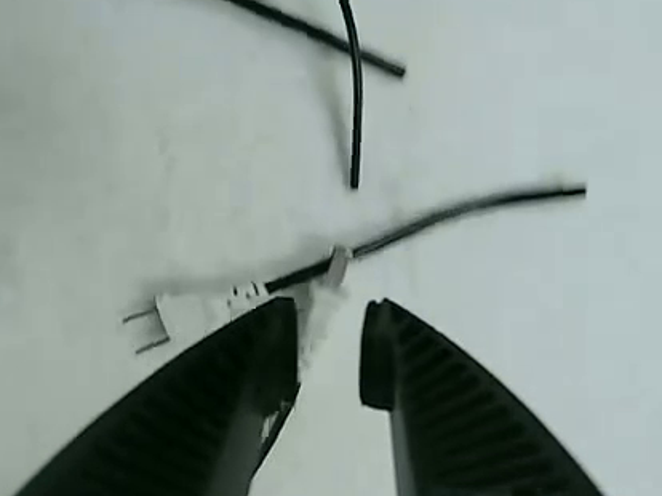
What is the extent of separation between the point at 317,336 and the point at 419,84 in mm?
108

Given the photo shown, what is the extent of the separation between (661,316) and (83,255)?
0.751ft

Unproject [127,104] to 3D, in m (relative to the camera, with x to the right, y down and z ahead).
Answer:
(-0.079, -0.055, 0.279)

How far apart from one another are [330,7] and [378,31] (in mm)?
21

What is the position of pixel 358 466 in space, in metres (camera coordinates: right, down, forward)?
(0.011, 0.085, 0.287)

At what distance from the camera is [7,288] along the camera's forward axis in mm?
277

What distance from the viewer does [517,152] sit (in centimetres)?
29.0

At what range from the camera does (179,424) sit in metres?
0.101

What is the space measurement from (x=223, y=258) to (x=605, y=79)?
0.554 feet

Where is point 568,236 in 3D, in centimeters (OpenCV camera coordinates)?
(9.5, -0.5, 29.2)

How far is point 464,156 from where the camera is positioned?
0.288 m

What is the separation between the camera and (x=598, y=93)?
0.958 ft

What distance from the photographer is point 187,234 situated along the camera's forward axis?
0.281m

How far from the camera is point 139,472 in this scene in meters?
0.091

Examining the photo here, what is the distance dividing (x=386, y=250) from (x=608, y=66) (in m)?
0.117

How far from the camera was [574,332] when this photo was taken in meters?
0.292

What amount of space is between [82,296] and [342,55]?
138 mm

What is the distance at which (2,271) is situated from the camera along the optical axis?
277 millimetres
